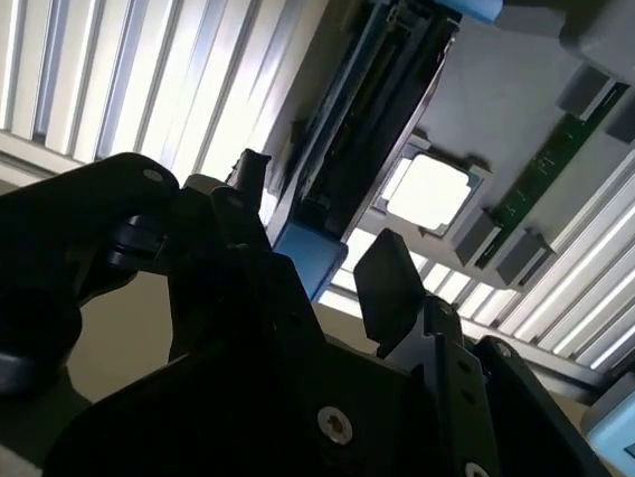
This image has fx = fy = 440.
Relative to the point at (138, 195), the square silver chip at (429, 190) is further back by 18.3 centimeters.
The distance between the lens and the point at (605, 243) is 31.5 centimeters.
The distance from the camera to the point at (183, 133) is 28.0 centimeters.
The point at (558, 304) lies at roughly 34.5 centimeters from the camera.
